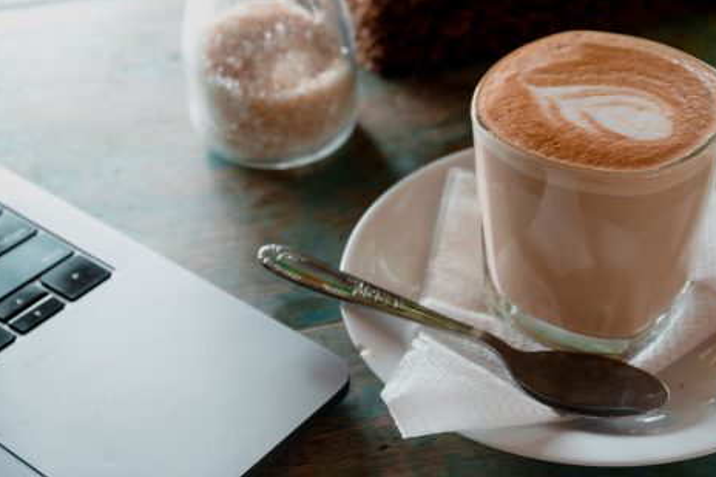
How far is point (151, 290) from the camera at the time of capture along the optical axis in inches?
20.7

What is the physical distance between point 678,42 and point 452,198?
0.26m

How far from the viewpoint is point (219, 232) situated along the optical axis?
0.60 m

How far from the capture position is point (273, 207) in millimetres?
618

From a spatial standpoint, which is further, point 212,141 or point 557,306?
point 212,141

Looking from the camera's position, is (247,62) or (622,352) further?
(247,62)

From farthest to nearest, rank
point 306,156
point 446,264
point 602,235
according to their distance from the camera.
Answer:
1. point 306,156
2. point 446,264
3. point 602,235

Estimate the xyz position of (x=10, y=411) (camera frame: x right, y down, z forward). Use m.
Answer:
(-0.15, 0.07, 0.47)

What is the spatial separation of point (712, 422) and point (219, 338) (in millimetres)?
223

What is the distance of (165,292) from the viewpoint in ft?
1.72

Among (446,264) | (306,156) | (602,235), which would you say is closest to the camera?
(602,235)

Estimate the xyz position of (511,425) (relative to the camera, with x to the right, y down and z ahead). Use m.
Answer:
(0.06, 0.08, 0.42)

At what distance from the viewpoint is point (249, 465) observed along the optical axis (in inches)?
17.2

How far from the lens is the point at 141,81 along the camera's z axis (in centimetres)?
73

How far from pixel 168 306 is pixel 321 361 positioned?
9 cm

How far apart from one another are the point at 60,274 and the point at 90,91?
0.74ft

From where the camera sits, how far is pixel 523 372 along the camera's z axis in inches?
18.1

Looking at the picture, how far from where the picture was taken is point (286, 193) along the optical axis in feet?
2.06

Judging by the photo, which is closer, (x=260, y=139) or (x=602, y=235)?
(x=602, y=235)

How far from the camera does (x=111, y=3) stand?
80cm

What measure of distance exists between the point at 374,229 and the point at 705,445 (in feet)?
0.68

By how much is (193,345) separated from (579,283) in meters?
0.18

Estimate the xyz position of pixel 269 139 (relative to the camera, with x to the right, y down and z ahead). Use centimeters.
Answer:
(-5, -6, 63)
